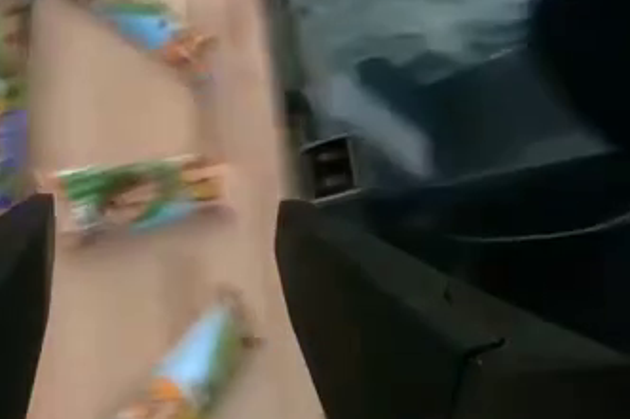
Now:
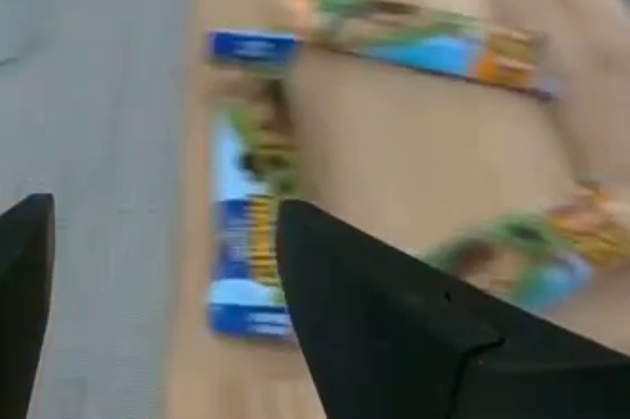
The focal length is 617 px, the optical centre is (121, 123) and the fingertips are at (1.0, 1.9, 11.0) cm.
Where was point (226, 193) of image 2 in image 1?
out of view
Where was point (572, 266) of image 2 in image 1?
[179, 202]
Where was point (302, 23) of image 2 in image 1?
out of view
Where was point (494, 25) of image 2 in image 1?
[182, 21]
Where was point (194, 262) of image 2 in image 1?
out of view
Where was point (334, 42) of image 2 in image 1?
out of view
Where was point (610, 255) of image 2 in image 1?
[202, 200]
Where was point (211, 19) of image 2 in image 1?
out of view
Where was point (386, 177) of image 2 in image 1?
[83, 108]
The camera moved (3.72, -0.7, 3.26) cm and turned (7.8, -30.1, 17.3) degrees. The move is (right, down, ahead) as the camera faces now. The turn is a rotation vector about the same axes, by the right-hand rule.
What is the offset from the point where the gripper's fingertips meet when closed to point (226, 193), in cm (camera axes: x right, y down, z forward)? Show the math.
Match in image 1: out of view, so can't triangulate
Depth by eye ≈ 23.2 cm
Right of the camera = (x - centre x) · depth / focal length = (226 - 121) · 23.2 / 617 = 3.9 cm
Down from the camera = (y - centre y) · depth / focal length = (193 - 123) · 23.2 / 617 = 2.6 cm
Offset = (right, down, depth) - fingertips = (3.9, 2.6, 23.2) - (1.0, 1.9, 11.0) = (2.9, 0.7, 12.2) cm
Would the fingertips close on that exact spot? no
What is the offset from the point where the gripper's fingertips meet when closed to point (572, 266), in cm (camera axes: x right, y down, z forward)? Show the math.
Match in image 1: (179, 202)
Lens distortion: small, but the parallax is too slight for a reliable depth
Depth by eye ≈ 23.1 cm
Right of the camera ≈ 17.1 cm
Down from the camera ≈ 5.4 cm
Offset = (right, down, depth) - fingertips = (17.1, 5.4, 23.1) - (1.0, 1.9, 11.0) = (16.1, 3.5, 12.1) cm
Would the fingertips close on that exact spot? no
